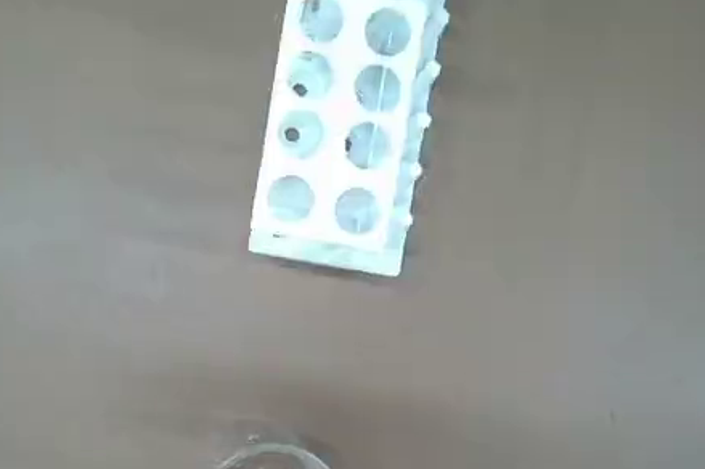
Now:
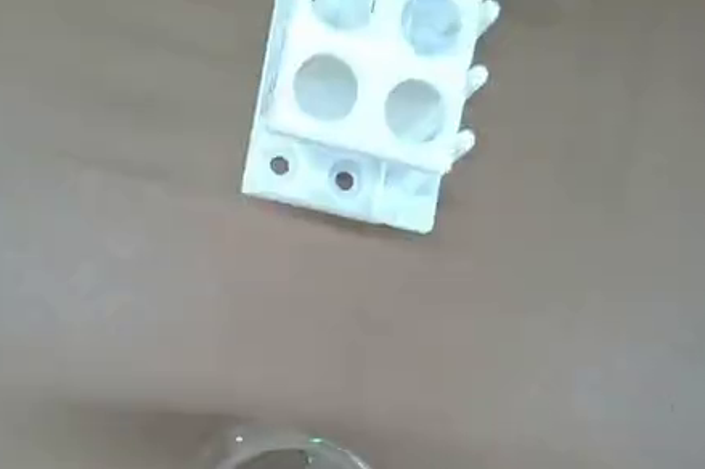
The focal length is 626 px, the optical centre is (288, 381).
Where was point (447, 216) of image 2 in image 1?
[413, 260]
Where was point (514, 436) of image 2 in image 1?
[471, 435]
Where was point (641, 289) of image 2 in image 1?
[581, 314]
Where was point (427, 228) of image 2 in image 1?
[396, 273]
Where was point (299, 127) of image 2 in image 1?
[272, 227]
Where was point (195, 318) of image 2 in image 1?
[215, 348]
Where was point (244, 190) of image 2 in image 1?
[251, 249]
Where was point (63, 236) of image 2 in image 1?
[117, 290]
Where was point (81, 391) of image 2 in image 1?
[132, 403]
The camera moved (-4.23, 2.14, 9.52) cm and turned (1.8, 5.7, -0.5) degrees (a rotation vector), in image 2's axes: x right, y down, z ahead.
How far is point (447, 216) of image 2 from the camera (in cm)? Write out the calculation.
Match in image 1: (413, 260)
Lens distortion: small
Corrected for the turn = (413, 260) rotated by (-1.8, -5.7, 0.5) degrees = (350, 283)
Disparity in x = 350 − 447 = -97 px
Pixels from centre = 350 − 288 = 62 px
Depth = (focal length × move right − pixels from centre × move ahead) ÷ disparity = (626 × (-4.23) − 62 × 9.52) ÷ (-97) = (-2647.98 − 590.24) ÷ (-97) = -3238.22 ÷ (-97) = 33.4 cm
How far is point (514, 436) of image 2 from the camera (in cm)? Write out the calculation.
Match in image 1: (471, 435)
Lens distortion: small
Corrected for the turn = (471, 435) rotated by (-1.8, -5.7, 0.5) degrees = (405, 455)
Disparity in x = 405 − 514 = -109 px
Pixels from centre = 405 − 288 = 117 px
Depth = (focal length × move right − pixels from centre × move ahead) ÷ disparity = (626 × (-4.23) − 117 × 9.52) ÷ (-109) = (-2647.98 − 1113.84) ÷ (-109) = -3761.82 ÷ (-109) = 34.5 cm
